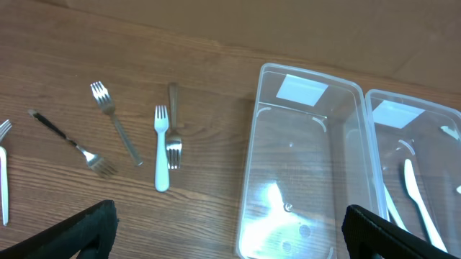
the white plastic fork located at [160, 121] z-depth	42.7 cm
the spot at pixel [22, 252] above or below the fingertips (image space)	below
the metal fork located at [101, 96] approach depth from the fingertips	34.3 cm
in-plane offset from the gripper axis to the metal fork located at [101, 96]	left: 24.0 cm, then down: 6.0 cm
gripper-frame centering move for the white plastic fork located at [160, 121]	left: 12.9 cm, then down: 10.1 cm
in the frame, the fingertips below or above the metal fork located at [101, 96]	below
